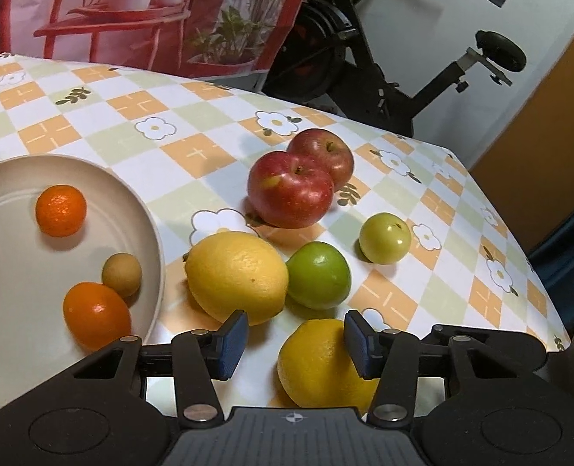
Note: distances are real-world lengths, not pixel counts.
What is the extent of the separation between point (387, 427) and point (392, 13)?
1.590 metres

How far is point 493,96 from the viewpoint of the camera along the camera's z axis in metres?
1.091

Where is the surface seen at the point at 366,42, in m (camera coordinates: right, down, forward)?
(0.306, -0.752, 1.083)

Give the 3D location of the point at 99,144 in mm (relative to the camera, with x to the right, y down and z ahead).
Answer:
(-173, -83, 255)

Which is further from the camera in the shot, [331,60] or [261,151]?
[331,60]

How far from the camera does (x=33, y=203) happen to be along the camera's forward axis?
0.599ft

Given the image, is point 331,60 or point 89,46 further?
point 331,60

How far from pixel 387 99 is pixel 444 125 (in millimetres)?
365

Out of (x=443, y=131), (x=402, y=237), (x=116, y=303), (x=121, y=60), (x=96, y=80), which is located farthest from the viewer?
(x=443, y=131)

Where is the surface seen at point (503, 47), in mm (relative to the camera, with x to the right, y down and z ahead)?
(676, -595, 719)

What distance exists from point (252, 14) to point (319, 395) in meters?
1.145

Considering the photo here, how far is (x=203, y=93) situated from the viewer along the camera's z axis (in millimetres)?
379

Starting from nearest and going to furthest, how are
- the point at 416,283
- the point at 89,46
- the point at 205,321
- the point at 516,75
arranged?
1. the point at 205,321
2. the point at 416,283
3. the point at 89,46
4. the point at 516,75

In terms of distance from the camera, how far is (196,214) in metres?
0.248

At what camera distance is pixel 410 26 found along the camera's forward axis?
3.772 feet

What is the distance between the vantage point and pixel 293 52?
4.047 ft

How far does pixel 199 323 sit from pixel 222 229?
8.1 centimetres

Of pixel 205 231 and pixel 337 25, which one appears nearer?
pixel 205 231

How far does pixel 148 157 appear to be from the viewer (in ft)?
0.877

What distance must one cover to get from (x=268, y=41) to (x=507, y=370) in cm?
129.6

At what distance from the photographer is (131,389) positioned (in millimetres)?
65

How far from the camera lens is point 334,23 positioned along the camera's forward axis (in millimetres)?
1076

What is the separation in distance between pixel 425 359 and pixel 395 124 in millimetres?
1258
